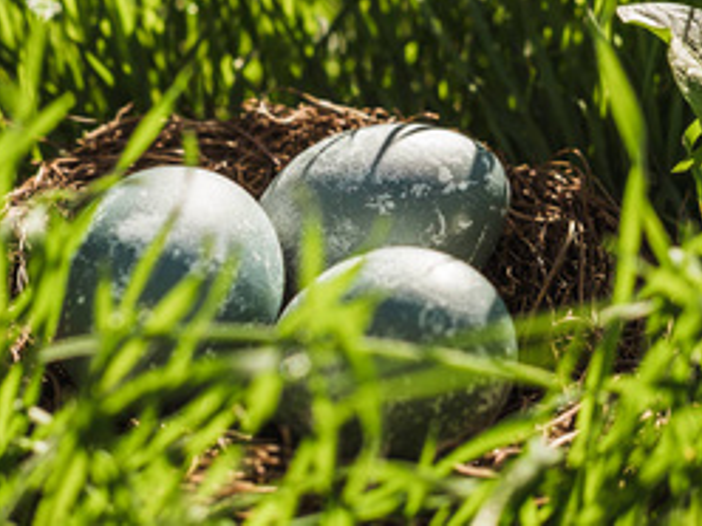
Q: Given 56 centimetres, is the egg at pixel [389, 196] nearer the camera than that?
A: yes
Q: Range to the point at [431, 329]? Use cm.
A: About 35.4 centimetres.
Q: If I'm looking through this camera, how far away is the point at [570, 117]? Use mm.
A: Its depth is about 456 millimetres.
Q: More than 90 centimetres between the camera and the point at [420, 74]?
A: no
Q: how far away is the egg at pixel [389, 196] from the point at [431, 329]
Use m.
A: It comes to 0.050 metres.
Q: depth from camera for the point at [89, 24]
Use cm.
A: That's 47.0 centimetres.
